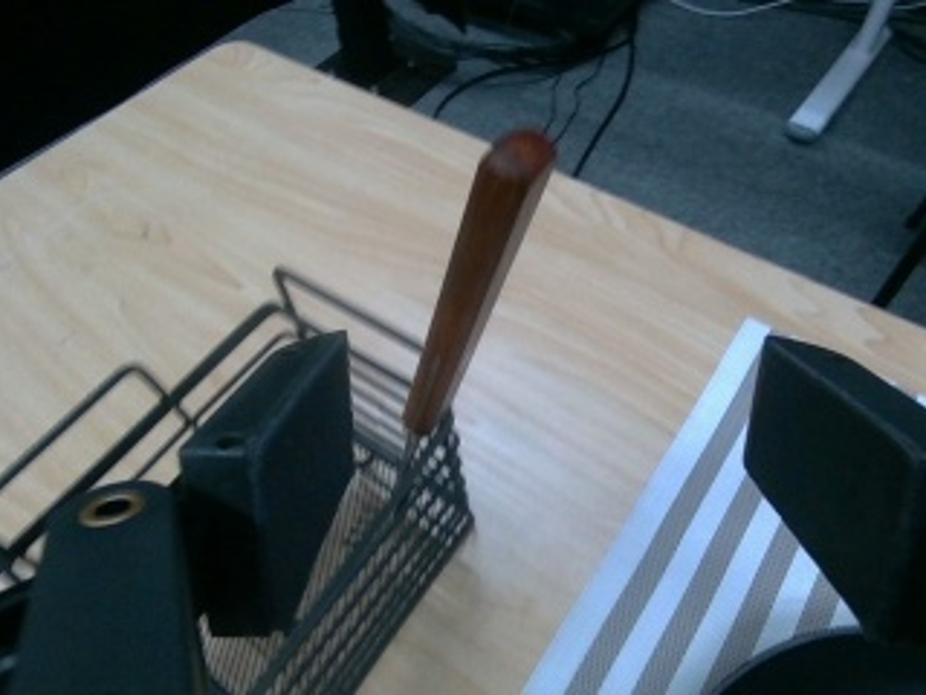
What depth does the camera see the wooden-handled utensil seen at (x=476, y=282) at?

5.1in

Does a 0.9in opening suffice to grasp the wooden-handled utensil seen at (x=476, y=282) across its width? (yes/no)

yes

